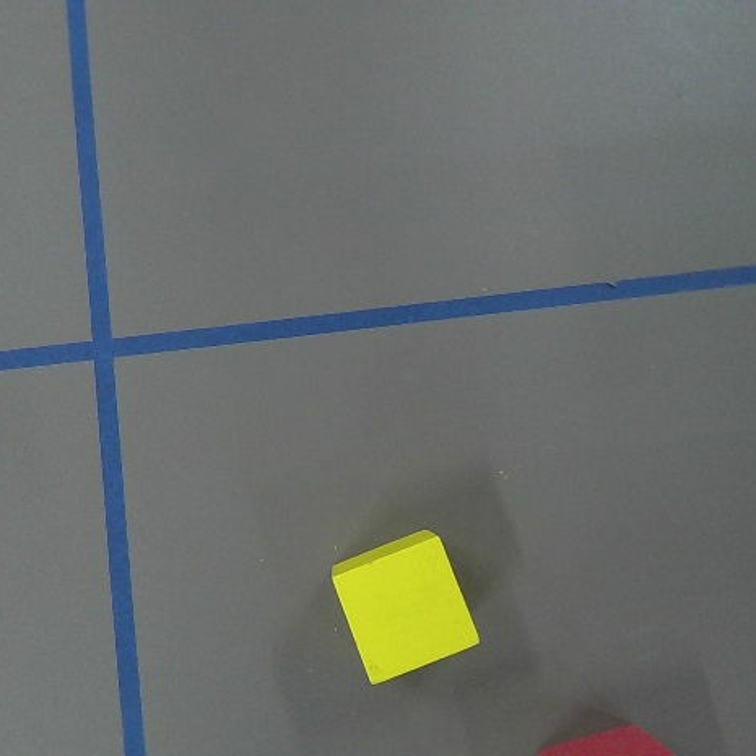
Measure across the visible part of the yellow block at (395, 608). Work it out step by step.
Real size ≈ 5.0 cm
Opposite edges: (350, 626), (457, 584)
Size in the image = √((457 − 350)² + (626 − 584)²) = 115 px
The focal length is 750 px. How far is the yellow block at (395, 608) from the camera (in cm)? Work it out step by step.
Depth = focal length × real size ÷ size in the image = 750 × 5.0 ÷ 115 = 32.6 cm
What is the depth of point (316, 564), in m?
0.377
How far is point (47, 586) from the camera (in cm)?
37.4
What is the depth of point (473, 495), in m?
0.382
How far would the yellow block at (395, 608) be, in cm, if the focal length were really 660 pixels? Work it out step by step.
Depth = focal length × real size ÷ size in the image = 660 × 5.0 ÷ 115 = 28.7 cm
